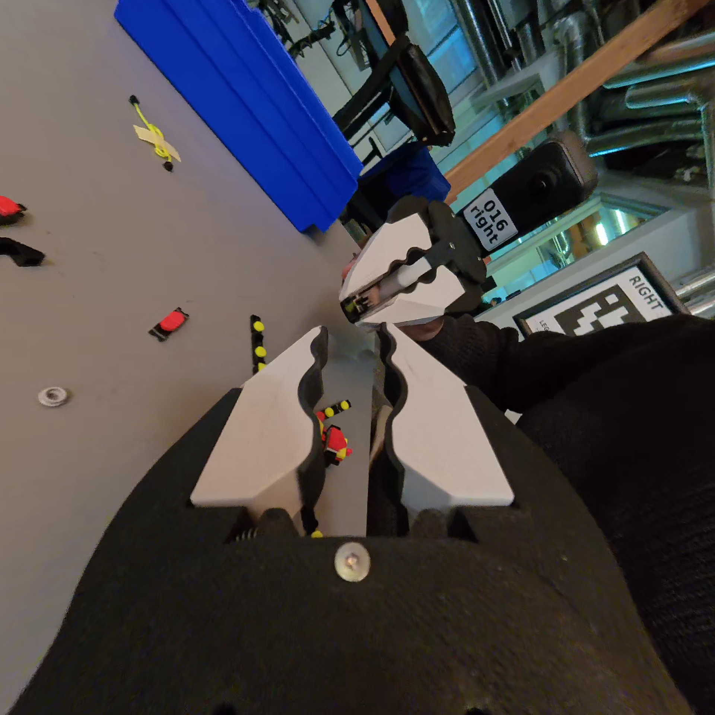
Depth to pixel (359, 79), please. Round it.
471 centimetres
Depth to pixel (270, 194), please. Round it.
39 centimetres
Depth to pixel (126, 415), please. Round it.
14 centimetres
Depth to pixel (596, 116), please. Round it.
298 centimetres
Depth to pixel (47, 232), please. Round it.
15 centimetres
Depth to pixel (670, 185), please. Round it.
262 centimetres
